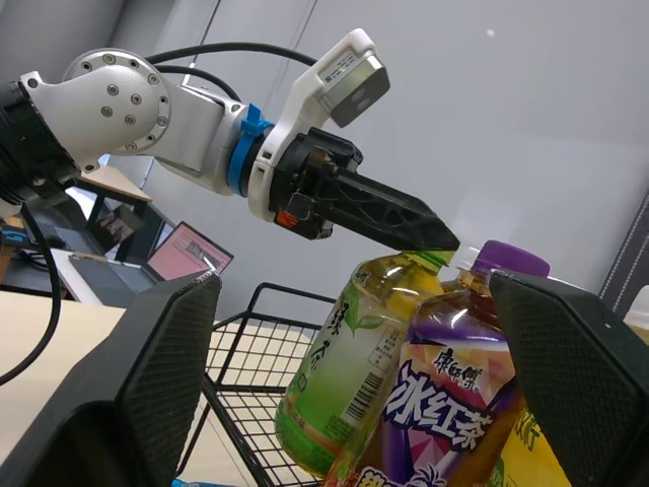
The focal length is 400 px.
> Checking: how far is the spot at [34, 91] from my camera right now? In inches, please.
Maybe 8.8 in.
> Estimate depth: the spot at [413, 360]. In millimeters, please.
The camera is 165 mm from the spot at [413, 360].
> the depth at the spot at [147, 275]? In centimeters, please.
Roughly 124.9 cm.
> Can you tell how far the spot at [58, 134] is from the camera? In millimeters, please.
Its depth is about 228 mm.
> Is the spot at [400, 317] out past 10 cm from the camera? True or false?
True
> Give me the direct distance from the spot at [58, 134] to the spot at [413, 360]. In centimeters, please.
Just about 23.2 cm.
